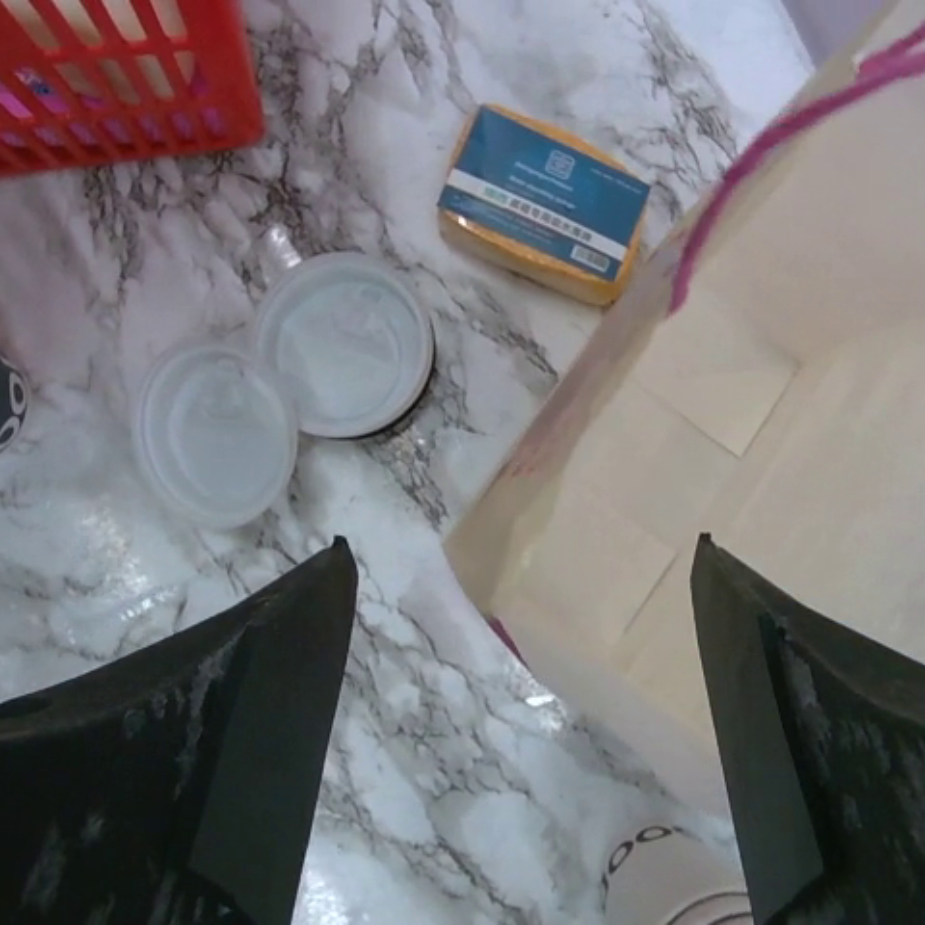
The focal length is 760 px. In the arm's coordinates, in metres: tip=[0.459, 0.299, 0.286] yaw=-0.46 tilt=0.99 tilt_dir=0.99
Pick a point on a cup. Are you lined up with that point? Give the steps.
Cup: at (665, 877)
Spot straight below the gripper: (521, 566)
Error right in the picture ≈ 0.094 m
Error up in the picture ≈ -0.145 m
Picture right, in the arm's axes = (cos(yaw), sin(yaw)) = (cos(-0.46), sin(-0.46)) = (0.896, -0.444)
Picture up, in the arm's axes = (-sin(yaw), cos(yaw)) = (0.444, 0.896)
Move = error right * picture right + error up * picture up = 0.094 * (0.896, -0.444) + (-0.145) * (0.444, 0.896) = (0.020, -0.172) m
New position = tip + move = (0.459, 0.299) + (0.020, -0.172) = (0.479, 0.127) m
Distance to move = sqrt(0.020^2 + (-0.172)^2) = 0.173 m
Lined up (within 0.02 m)? 0.173 >= 0.02, so no
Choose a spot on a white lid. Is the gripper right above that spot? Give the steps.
White lid: at (343, 332)
Spot straight below the gripper: (521, 566)
Error right in the picture ≈ -0.055 m
Error up in the picture ≈ 0.114 m
Picture right, in the arm's axes = (cos(yaw), sin(yaw)) = (cos(-0.46), sin(-0.46)) = (0.896, -0.444)
Picture up, in the arm's axes = (-sin(yaw), cos(yaw)) = (0.444, 0.896)
Move = error right * picture right + error up * picture up = -0.055 * (0.896, -0.444) + 0.114 * (0.444, 0.896) = (0.001, 0.127) m
New position = tip + move = (0.459, 0.299) + (0.001, 0.127) = (0.460, 0.426) m
Distance to move = sqrt(0.001^2 + 0.127^2) = 0.127 m
Lined up (within 0.02 m)? 0.127 >= 0.02, so no
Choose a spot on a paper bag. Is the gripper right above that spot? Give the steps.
Paper bag: at (900, 390)
Spot straight below the gripper: (521, 566)
Error right in the picture ≈ 0.172 m
Error up in the picture ≈ 0.066 m
Picture right, in the arm's axes = (cos(yaw), sin(yaw)) = (cos(-0.46), sin(-0.46)) = (0.896, -0.444)
Picture up, in the arm's axes = (-sin(yaw), cos(yaw)) = (0.444, 0.896)
Move = error right * picture right + error up * picture up = 0.172 * (0.896, -0.444) + 0.066 * (0.444, 0.896) = (0.183, -0.017) m
New position = tip + move = (0.459, 0.299) + (0.183, -0.017) = (0.642, 0.282) m
Distance to move = sqrt(0.183^2 + (-0.017)^2) = 0.184 m
Lined up (within 0.02 m)? 0.184 >= 0.02, so no
